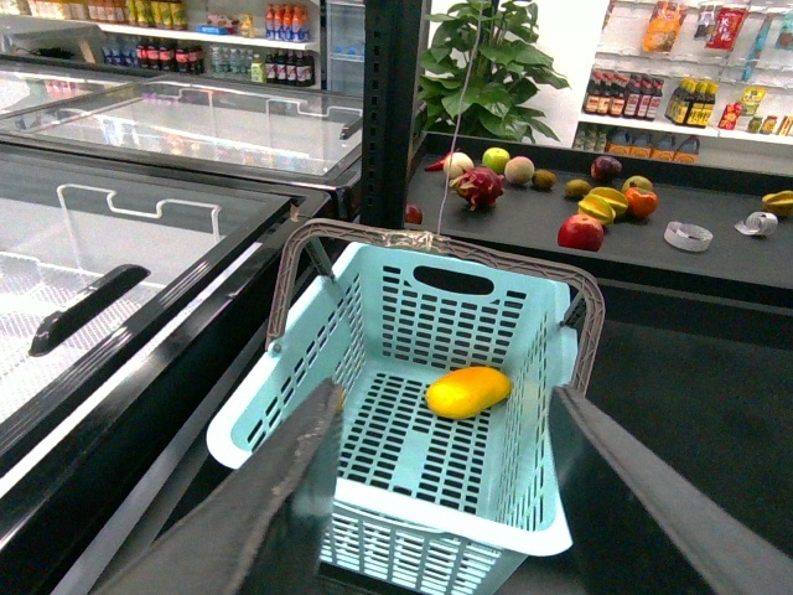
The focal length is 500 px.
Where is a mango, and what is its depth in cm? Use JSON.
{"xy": [468, 391], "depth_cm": 64.7}
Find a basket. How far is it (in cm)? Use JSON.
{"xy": [372, 324], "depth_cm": 71.9}
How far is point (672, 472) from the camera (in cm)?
7.1
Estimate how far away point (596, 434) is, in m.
0.080
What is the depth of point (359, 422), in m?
0.653
